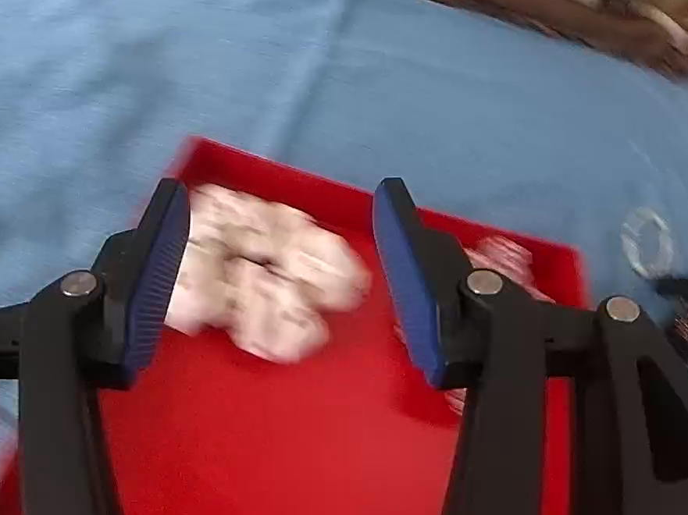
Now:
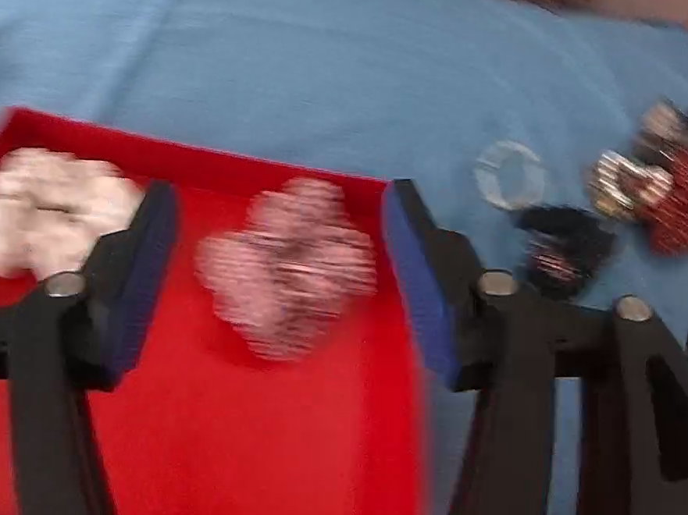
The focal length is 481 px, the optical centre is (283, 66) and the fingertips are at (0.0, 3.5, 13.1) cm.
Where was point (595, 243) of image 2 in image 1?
out of view
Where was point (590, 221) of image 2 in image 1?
out of view
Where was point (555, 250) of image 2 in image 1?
out of view
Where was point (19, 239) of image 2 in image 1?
[220, 293]
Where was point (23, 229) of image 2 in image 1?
[222, 282]
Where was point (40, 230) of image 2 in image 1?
[242, 284]
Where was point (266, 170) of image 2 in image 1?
[461, 228]
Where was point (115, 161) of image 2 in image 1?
[304, 207]
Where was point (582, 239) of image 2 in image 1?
out of view
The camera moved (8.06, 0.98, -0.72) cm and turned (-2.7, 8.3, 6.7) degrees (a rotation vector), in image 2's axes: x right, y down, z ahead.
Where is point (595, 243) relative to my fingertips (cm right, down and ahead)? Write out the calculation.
In image 1: out of view, so can't triangulate
Depth by eye ~ 24.7 cm
Right of the camera ~ 20.1 cm
Down from the camera ~ 11.4 cm
From the fingertips = (right, down, depth) - fingertips = (20.1, 11.4, 24.7) - (0.0, 3.5, 13.1) = (20.1, 7.9, 11.6) cm
Between the fingers? no
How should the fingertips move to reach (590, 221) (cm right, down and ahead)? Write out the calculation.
In image 1: out of view, so can't triangulate
Depth by eye ~ 25.4 cm
Right of the camera ~ 20.0 cm
Down from the camera ~ 10.1 cm
From the fingertips = (right, down, depth) - fingertips = (20.0, 10.1, 25.4) - (0.0, 3.5, 13.1) = (20.0, 6.6, 12.3) cm
Between the fingers? no
